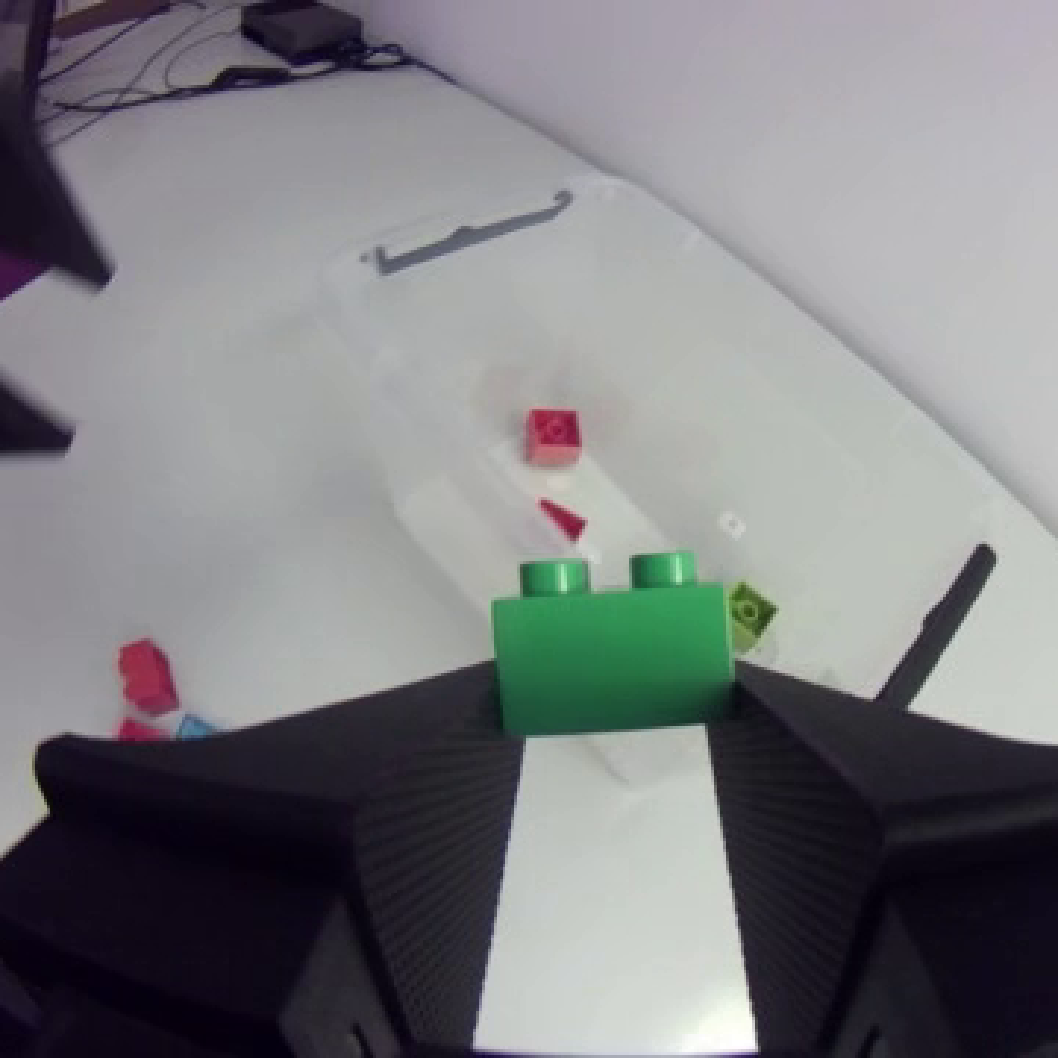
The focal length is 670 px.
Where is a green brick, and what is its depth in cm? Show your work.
Position in the image: (609, 656)
Endpoints: (494, 652), (726, 635)
Span in the image = √((726 - 494)² + (652 - 635)²) = 233 px
Real span ≈ 3.2 cm
Depth = focal length × real span / span in the image = 670 × 3.2 / 233 = 9.2 cm
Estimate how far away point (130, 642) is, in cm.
29.8
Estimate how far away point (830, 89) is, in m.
0.487
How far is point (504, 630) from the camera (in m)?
0.090
